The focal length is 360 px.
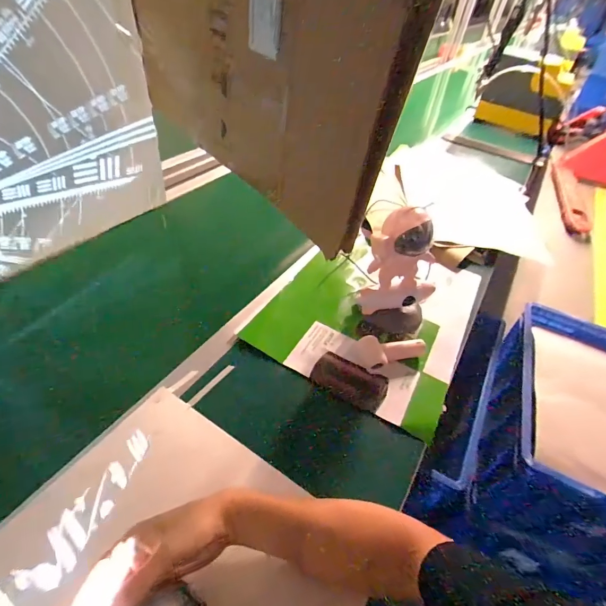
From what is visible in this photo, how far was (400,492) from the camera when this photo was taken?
1.802 feet

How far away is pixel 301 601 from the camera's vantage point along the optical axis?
16.05 inches

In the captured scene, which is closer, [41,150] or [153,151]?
[41,150]

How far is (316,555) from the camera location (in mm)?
425

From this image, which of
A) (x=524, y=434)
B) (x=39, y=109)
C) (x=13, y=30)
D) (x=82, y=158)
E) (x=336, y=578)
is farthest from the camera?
(x=524, y=434)

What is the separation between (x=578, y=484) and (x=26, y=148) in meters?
1.302

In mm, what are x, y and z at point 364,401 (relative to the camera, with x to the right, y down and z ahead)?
(103, 164, 598)

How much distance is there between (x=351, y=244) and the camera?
0.551 m

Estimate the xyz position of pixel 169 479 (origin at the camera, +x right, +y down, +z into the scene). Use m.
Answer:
(-0.173, 0.229, 0.467)

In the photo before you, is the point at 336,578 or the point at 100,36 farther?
the point at 100,36

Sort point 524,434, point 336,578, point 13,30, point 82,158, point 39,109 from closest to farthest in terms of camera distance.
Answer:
point 336,578
point 13,30
point 39,109
point 82,158
point 524,434

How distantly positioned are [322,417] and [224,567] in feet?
0.872

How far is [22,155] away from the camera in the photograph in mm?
648

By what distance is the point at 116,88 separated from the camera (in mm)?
737

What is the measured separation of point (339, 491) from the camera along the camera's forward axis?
22.79 inches

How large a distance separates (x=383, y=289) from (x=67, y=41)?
0.739 meters

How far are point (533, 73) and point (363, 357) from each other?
163.3 cm

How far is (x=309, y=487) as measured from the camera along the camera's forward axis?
590mm

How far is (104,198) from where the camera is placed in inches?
37.08

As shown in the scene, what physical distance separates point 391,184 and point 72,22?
0.899 m

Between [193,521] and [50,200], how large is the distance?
68.2cm

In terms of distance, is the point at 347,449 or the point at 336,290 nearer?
the point at 347,449

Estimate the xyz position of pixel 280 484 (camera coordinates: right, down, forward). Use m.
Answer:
(-0.030, 0.246, 0.486)
